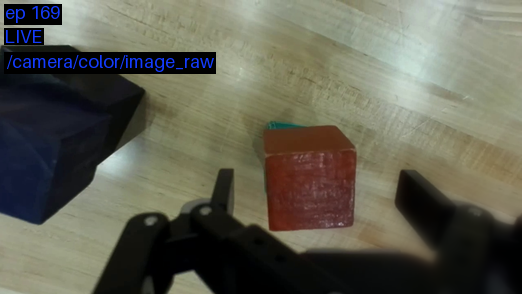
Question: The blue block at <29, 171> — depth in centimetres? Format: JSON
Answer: {"answer_cm": 13.9}

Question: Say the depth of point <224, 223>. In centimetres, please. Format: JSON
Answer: {"answer_cm": 10.5}

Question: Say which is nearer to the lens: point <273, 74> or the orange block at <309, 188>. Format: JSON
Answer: {"answer": "orange block at <309, 188>"}

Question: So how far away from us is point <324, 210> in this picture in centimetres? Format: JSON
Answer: {"answer_cm": 17.7}

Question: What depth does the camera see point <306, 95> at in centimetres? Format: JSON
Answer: {"answer_cm": 24.7}

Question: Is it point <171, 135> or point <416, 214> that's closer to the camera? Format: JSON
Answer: {"answer": "point <416, 214>"}

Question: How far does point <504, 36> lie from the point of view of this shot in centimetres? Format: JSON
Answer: {"answer_cm": 23.4}

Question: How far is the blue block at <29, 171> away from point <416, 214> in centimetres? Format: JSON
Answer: {"answer_cm": 18.2}

